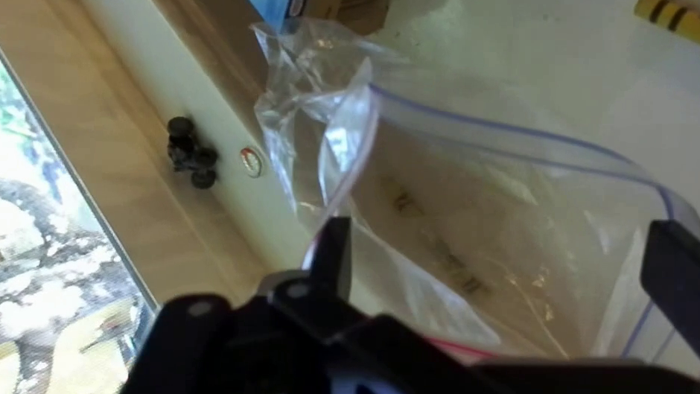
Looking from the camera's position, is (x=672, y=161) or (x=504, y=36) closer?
(x=672, y=161)

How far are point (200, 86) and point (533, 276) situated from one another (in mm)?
196

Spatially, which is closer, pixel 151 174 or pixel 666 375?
pixel 666 375

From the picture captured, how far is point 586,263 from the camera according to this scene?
0.777 feet

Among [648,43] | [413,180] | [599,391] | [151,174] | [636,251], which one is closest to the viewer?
[599,391]

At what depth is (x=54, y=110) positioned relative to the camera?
0.345 meters

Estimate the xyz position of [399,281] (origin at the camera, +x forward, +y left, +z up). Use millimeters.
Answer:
(249, -23, -38)

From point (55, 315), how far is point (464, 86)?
471.4 centimetres

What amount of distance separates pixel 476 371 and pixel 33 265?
16.428 ft

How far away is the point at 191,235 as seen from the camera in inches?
12.92

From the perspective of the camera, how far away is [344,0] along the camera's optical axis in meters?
0.238

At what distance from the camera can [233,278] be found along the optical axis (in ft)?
1.055

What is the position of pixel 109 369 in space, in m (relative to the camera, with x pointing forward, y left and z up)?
(4.276, 1.786, -1.281)

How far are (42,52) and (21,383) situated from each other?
179.26 inches

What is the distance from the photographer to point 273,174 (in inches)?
10.66

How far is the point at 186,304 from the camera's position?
10.9 centimetres

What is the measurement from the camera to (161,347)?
0.326ft
